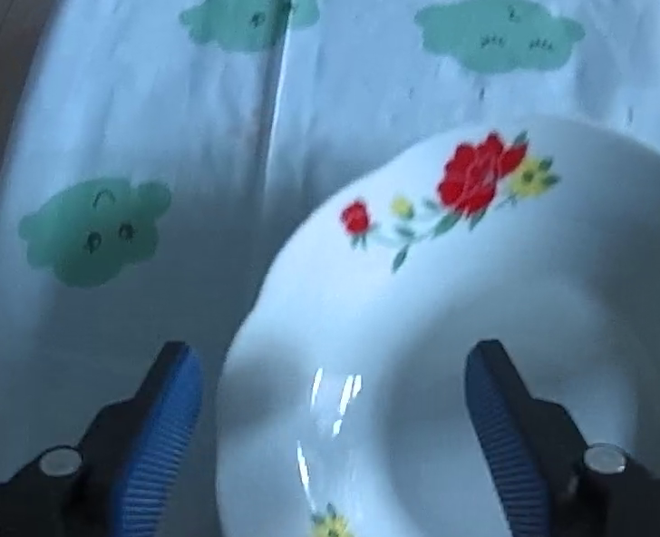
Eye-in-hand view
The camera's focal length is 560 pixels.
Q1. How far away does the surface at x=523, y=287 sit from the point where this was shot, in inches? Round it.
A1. around 7 inches

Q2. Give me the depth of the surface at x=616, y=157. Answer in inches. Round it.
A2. around 6 inches

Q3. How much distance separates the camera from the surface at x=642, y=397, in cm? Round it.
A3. around 16 centimetres

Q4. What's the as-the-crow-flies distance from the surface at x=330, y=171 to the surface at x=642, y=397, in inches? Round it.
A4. around 5 inches

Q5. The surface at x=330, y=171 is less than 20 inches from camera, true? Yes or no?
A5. yes

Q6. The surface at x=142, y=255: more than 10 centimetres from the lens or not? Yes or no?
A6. yes

